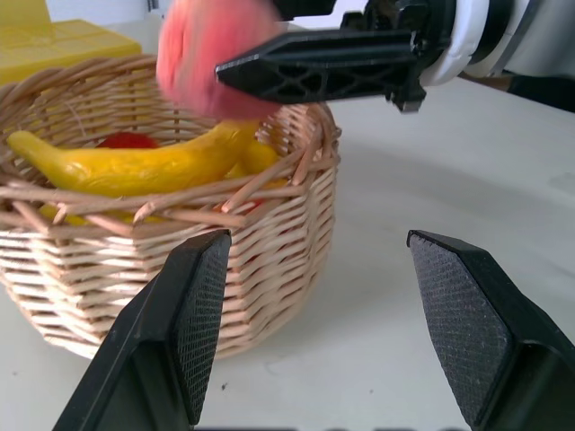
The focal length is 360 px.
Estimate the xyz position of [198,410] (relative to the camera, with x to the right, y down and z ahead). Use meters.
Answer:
(-0.018, 0.040, 0.072)

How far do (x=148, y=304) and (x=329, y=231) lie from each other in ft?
0.491

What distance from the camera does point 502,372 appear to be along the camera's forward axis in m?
0.061

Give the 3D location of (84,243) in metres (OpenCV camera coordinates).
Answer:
(-0.076, 0.010, 0.132)

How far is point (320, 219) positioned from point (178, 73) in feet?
0.319

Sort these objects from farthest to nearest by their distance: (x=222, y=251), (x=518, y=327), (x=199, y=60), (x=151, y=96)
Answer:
1. (x=151, y=96)
2. (x=199, y=60)
3. (x=222, y=251)
4. (x=518, y=327)

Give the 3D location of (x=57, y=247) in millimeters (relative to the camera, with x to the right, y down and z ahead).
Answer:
(-86, 11, 131)

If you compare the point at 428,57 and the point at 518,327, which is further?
the point at 428,57

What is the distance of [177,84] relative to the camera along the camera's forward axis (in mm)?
145

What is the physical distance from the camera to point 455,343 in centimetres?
7.7

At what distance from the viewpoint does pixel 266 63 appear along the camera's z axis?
12.6 cm

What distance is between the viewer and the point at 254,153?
0.222 meters

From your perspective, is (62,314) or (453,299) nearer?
(453,299)

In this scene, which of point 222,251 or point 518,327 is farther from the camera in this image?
point 222,251

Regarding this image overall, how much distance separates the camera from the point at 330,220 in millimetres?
203

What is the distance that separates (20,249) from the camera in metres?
0.138

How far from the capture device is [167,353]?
60 mm

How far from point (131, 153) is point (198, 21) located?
7.6 cm

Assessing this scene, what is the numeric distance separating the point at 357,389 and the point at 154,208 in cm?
14.5

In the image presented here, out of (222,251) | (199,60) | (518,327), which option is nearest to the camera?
(518,327)

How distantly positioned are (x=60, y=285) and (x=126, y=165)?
0.063 meters

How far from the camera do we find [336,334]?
0.216 m

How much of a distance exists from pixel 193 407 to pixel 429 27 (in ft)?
0.511
